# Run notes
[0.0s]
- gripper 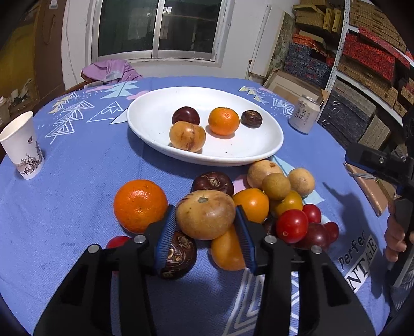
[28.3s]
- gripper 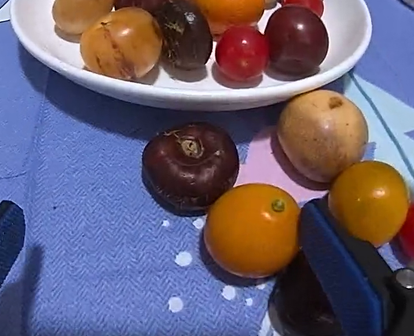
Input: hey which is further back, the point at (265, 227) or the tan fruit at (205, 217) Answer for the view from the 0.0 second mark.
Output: the point at (265, 227)
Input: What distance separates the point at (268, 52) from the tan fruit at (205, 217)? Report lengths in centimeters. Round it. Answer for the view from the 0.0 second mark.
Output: 170 centimeters
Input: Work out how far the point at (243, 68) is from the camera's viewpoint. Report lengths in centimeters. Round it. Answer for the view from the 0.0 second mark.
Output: 128 centimeters
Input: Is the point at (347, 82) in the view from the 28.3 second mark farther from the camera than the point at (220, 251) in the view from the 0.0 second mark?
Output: yes
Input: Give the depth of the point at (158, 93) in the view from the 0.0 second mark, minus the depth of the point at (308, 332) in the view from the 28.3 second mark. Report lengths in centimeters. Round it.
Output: 16 centimeters
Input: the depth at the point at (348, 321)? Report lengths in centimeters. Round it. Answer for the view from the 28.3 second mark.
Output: 8 centimeters
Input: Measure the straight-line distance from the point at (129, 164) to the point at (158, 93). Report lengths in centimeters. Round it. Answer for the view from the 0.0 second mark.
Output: 18 centimeters
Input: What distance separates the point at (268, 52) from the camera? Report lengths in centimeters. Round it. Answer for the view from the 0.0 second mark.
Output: 116 centimeters
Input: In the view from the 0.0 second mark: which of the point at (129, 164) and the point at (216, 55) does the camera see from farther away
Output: the point at (216, 55)
